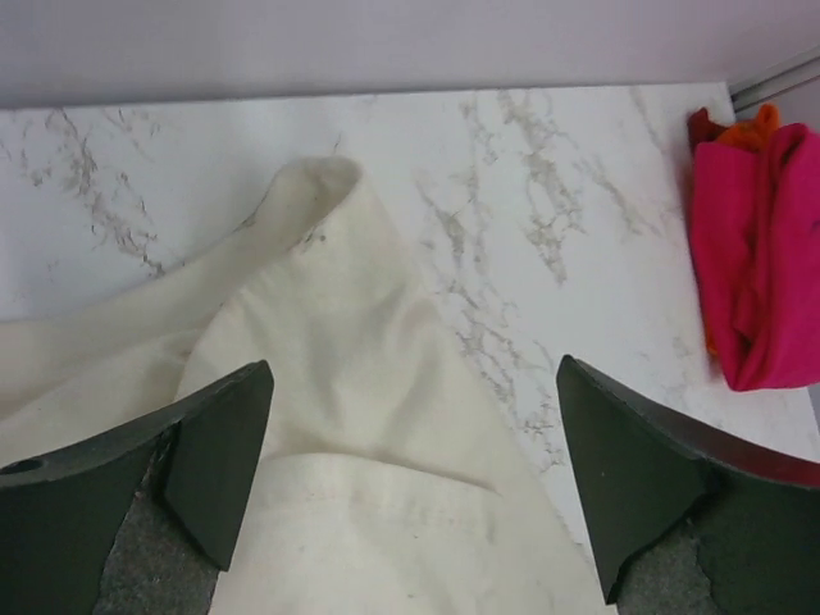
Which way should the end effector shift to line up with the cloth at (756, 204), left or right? Right.
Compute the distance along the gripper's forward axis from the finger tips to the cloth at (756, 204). 25.1 centimetres.
